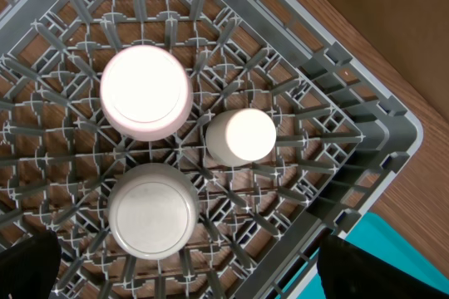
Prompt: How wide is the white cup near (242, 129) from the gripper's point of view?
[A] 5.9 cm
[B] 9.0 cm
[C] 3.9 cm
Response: [A]

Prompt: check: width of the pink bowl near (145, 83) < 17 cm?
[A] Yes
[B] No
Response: [A]

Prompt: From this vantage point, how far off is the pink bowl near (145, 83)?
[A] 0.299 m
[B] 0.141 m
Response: [A]

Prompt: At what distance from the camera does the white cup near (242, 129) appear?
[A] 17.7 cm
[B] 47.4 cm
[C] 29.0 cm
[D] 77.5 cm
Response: [C]

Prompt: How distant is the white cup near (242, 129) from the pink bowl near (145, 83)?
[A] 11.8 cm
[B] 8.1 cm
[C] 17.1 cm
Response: [A]

